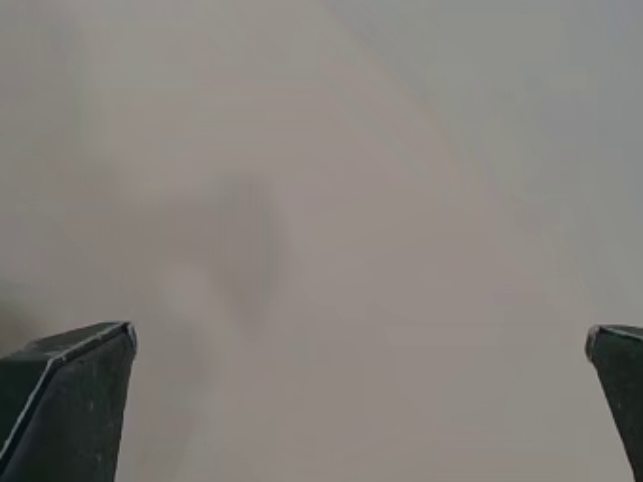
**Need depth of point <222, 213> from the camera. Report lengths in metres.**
0.225 m.

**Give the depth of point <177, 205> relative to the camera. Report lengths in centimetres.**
21.9 cm.

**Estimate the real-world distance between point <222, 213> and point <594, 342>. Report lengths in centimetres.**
14.1 cm.

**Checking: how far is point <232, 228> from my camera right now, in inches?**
8.8 in.

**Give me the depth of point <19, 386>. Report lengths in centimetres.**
7.1 cm.

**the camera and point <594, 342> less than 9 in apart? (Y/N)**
Y.

